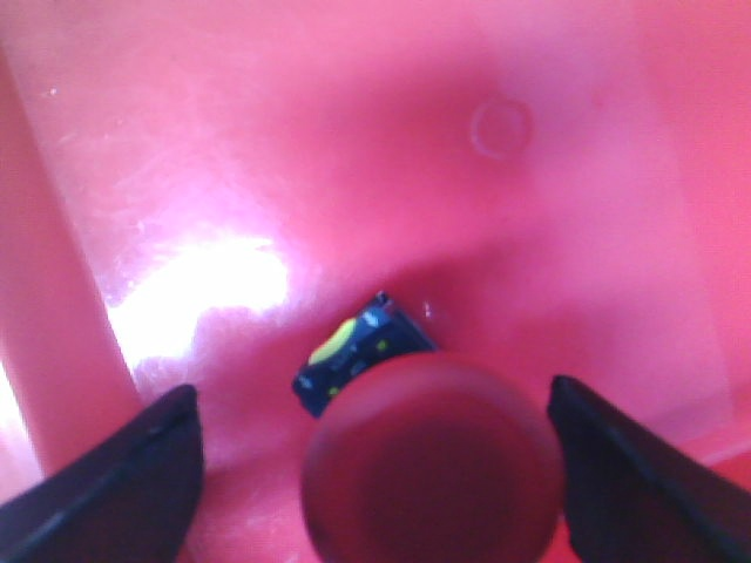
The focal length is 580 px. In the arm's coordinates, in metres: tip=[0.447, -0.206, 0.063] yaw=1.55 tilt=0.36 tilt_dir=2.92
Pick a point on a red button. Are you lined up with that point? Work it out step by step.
Red button: at (427, 463)
Spot straight below the gripper: (386, 426)
Error right in the image ≈ 0.003 m
Error up in the image ≈ 0.005 m (as if seen from straight overhead; perspective puts the point's pixel below the landing spot)
Image right, in the arm's axes = (cos(yaw), sin(yaw)) = (cos(1.55), sin(1.55)) = (0.021, 1.000)
Image up, in the arm's axes = (-sin(yaw), cos(yaw)) = (-1.000, 0.021)
Move = error right · image right + error up · image up = 0.003 · (0.021, 1.000) + 0.005 · (-1.000, 0.021) = (-0.005, 0.003) m
Goal = tip + move = (0.447, -0.206) + (-0.005, 0.003) = (0.442, -0.203) m
Length of the move = √((-0.005)² + 0.003²) = 0.006 m
Lined up (within 0.02 m)? 0.006 < 0.02, so yes
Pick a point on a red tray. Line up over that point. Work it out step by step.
Red tray: at (352, 153)
Spot straight below the gripper: (386, 426)
Error right in the image ≈ -0.004 m
Error up in the image ≈ 0.064 m
Image right, in the arm's axes = (cos(yaw), sin(yaw)) = (cos(1.55), sin(1.55)) = (0.021, 1.000)
Image up, in the arm's axes = (-sin(yaw), cos(yaw)) = (-1.000, 0.021)
Move = error right · image right + error up · image up = -0.004 · (0.021, 1.000) + 0.064 · (-1.000, 0.021) = (-0.064, -0.003) m
Goal = tip + move = (0.447, -0.206) + (-0.064, -0.003) = (0.383, -0.209) m
Length of the move = √((-0.064)² + (-0.003)²) = 0.064 m
Lined up to begin with (within 0.02 m)? 0.064 ≥ 0.02, so no
